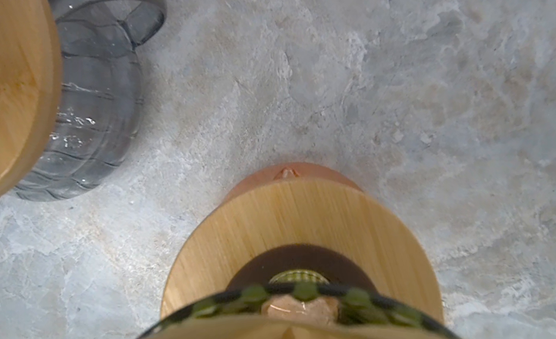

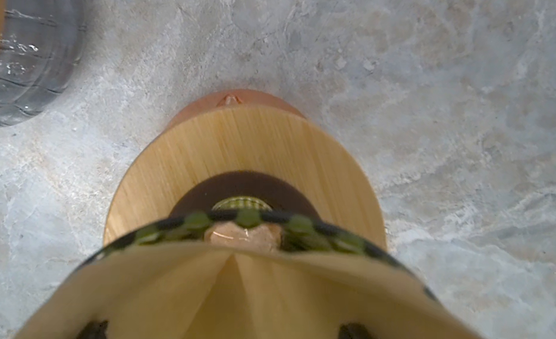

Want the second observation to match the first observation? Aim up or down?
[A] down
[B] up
B
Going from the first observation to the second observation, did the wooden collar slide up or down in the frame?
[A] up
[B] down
A
